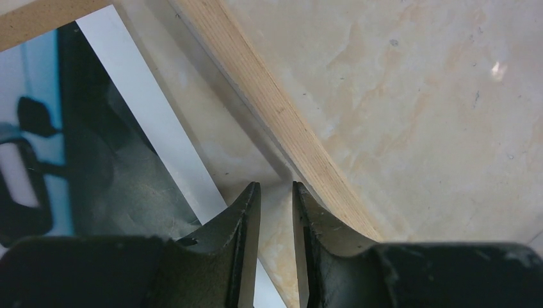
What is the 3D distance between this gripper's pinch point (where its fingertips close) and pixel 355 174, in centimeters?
5.0

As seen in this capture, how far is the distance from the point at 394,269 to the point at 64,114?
14.5cm

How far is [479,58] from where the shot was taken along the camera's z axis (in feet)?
0.551

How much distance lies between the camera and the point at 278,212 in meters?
0.159

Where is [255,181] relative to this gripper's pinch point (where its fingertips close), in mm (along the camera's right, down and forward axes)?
(-12, -4, 3)

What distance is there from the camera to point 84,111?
0.410ft

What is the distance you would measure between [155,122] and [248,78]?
0.050m

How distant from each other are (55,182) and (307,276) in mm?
122

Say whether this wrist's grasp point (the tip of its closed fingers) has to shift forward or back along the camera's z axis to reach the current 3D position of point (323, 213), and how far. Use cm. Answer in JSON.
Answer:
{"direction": "back", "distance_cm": 5.0}

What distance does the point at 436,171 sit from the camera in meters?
0.177

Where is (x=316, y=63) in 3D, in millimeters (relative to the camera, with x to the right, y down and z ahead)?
(22, -48, 148)

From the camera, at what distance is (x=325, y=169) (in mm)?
158

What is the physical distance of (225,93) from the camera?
14.0cm

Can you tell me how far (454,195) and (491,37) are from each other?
0.101 meters

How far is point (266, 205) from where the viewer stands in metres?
0.156

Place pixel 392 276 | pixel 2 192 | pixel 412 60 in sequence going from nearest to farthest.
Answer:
pixel 392 276 → pixel 2 192 → pixel 412 60

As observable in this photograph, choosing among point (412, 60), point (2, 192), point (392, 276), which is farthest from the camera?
point (412, 60)

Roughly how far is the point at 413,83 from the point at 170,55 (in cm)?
13.5

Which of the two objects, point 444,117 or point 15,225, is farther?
point 444,117

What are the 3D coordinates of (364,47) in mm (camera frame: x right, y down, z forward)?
(49, -59, 152)

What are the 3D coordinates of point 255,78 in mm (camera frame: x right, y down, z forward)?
(-11, -38, 140)

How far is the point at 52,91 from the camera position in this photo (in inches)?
4.75

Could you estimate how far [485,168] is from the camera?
0.184 m

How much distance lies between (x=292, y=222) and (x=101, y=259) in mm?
136

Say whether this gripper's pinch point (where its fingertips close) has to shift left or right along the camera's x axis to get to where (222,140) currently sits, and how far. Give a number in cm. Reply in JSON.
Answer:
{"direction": "left", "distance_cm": 2.8}

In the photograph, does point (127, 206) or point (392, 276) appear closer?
point (392, 276)

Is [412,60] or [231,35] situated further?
[412,60]
